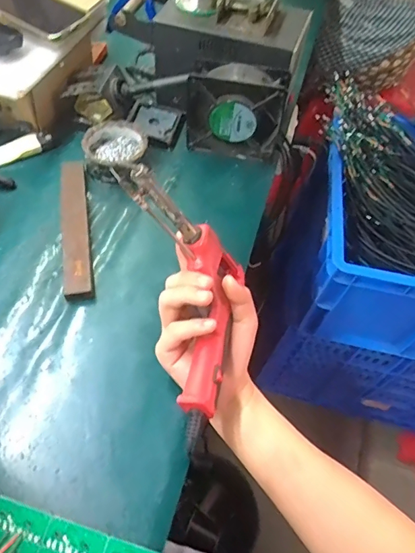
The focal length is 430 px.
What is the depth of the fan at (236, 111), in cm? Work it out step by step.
Edges: (185, 113), (283, 113)
True span ~ 12.8 cm
Span in pixels = 283 - 185 = 98 px
Depth = focal length * true span / span in pixels = 430 * 12.8 / 98 = 56.2 cm
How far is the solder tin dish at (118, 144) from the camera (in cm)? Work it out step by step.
Edges: (81, 142), (148, 140)
True span ~ 8.8 cm
Span in pixels = sqrt((148 - 81)**2 + (142 - 140)**2) = 67 px
Depth = focal length * true span / span in pixels = 430 * 8.8 / 67 = 56.5 cm
